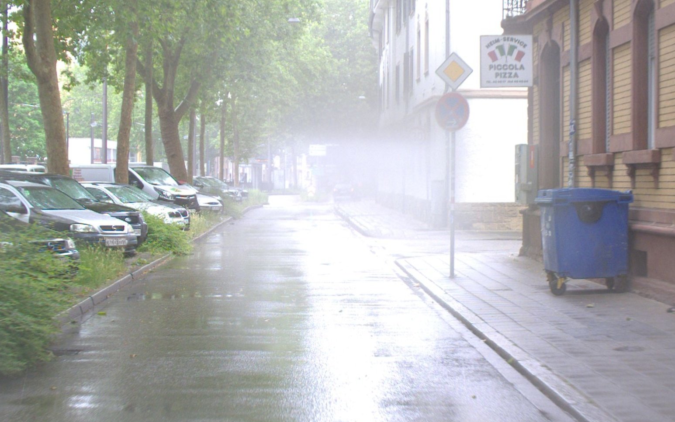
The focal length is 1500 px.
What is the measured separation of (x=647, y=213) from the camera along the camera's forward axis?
1872 centimetres

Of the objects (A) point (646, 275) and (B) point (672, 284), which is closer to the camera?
(B) point (672, 284)

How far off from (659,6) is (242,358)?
27.0 feet

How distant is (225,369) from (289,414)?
210 centimetres

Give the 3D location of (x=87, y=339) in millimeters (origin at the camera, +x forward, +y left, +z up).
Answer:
(14609, 2445, -1250)

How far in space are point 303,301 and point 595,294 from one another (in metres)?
5.02

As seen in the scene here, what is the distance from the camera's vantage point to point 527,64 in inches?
1016

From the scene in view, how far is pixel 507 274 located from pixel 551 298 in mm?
4403

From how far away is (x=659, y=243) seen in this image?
1797 centimetres

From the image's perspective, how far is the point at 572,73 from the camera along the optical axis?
2542cm

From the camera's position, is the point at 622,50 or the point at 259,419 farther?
the point at 622,50

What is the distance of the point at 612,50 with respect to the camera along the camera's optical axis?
21306 millimetres

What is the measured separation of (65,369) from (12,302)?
0.76 meters

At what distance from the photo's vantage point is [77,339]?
14.3 metres

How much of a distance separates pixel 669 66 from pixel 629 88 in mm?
1329

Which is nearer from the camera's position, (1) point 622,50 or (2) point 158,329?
(2) point 158,329

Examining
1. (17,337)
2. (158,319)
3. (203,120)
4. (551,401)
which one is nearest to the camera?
(551,401)

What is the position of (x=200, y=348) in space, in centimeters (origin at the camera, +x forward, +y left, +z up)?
(1379, 126, -126)

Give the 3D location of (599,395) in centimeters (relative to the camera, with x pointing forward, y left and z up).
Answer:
(1040, -181, -126)

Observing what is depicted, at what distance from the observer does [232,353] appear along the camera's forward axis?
13056 mm

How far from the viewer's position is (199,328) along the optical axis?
607 inches

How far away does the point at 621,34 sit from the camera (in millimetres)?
21181

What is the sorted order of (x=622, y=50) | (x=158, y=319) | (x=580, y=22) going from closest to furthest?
(x=158, y=319) → (x=622, y=50) → (x=580, y=22)
